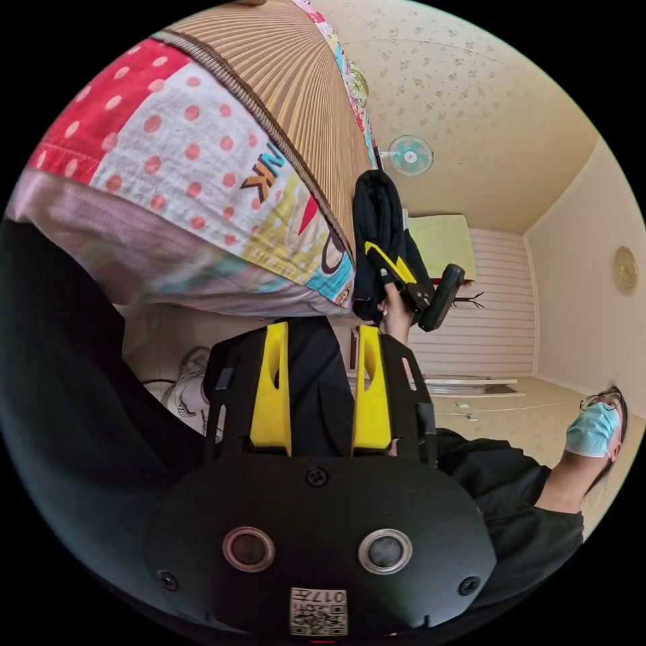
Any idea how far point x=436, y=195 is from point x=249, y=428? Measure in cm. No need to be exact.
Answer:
272 centimeters
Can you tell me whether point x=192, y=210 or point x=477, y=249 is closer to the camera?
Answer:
Point x=192, y=210
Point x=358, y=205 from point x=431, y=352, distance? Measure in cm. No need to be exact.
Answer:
255 centimeters
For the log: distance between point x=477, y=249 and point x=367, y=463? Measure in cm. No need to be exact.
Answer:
333 centimeters
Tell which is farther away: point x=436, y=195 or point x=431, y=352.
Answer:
Point x=431, y=352
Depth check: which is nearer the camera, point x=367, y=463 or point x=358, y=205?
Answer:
Point x=367, y=463
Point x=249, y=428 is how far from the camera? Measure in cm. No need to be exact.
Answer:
6 centimeters
